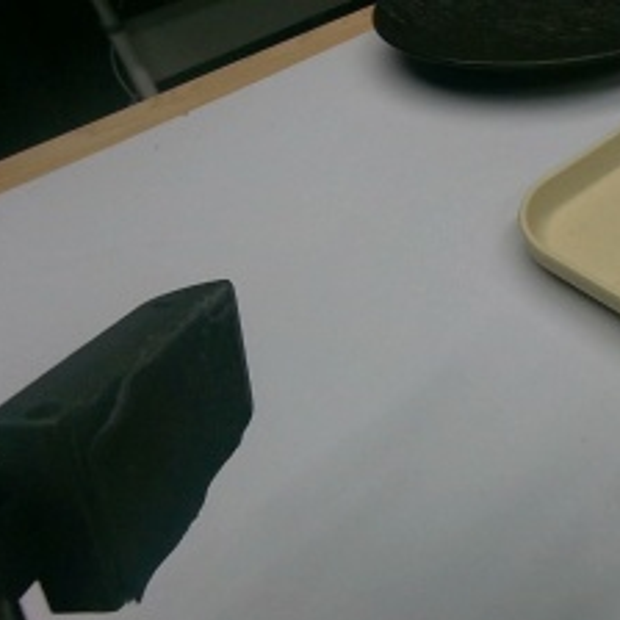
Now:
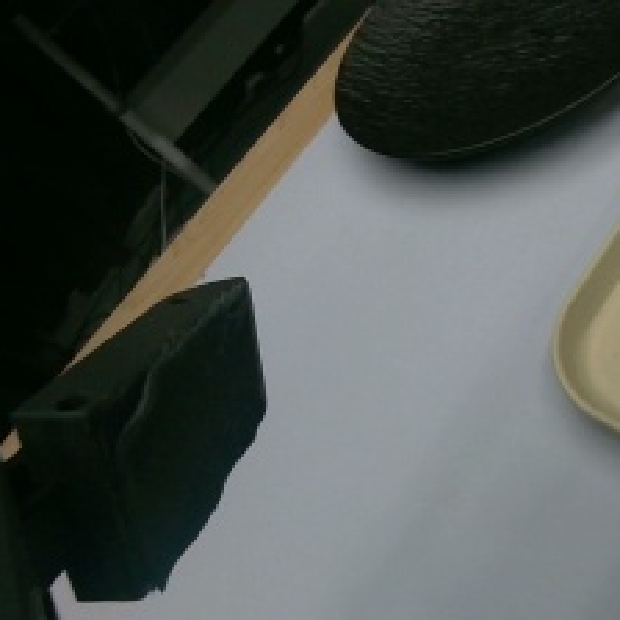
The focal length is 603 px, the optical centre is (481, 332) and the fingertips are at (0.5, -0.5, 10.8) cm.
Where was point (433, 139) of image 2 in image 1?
[454, 45]
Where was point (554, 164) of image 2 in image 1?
[557, 108]
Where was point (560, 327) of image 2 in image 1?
[535, 194]
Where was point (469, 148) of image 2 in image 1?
[488, 62]
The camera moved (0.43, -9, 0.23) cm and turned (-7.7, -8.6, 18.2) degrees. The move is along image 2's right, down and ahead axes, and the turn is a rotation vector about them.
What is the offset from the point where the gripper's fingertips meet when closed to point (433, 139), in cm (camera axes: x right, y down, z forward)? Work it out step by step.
In image 1: (454, 45)
Lens distortion: small
With the camera's turn undone = (454, 45) rotated by (7.7, 8.6, -18.2) degrees = (437, -48)
Disparity in y = -48 - 139 = -187 px
Pixels from centre = -48 - 332 = -380 px
Depth = (focal length · move down - pixels from centre · move ahead) / disparity = (603 · (-9) - (-380) · 0.23) / (-187) = (-5427 - (-87.4)) / (-187) = -5339.6 / (-187) = 28.6 cm
Right of the camera = (x - centre x) · depth / focal length = (433 - 481) · 28.6 / 603 = -2.3 cm
Down from the camera = (y - centre y) · depth / focal length = (139 - 332) · 28.6 / 603 = -9.2 cm
Offset = (right, down, depth) - fingertips = (-2.3, -9.2, 28.6) - (0.5, -0.5, 10.8) = (-2.8, -8.7, 17.8) cm
Between the fingers? no
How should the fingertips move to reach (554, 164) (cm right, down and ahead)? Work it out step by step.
In image 1: (557, 108)
Lens distortion: small
With the camera's turn undone = (557, 108) rotated by (7.7, 8.6, -18.2) degrees = (563, -24)
Disparity in y = -24 - 164 = -188 px
Pixels from centre = -24 - 332 = -356 px
Depth = (focal length · move down - pixels from centre · move ahead) / disparity = (603 · (-9) - (-356) · 0.23) / (-188) = (-5427 - (-81.88)) / (-188) = -5345.12 / (-188) = 28.4 cm
Right of the camera = (x - centre x) · depth / focal length = (554 - 481) · 28.4 / 603 = 3.4 cm
Down from the camera = (y - centre y) · depth / focal length = (164 - 332) · 28.4 / 603 = -7.9 cm
Offset = (right, down, depth) - fingertips = (3.4, -7.9, 28.4) - (0.5, -0.5, 10.8) = (2.9, -7.4, 17.6) cm
Between the fingers? no
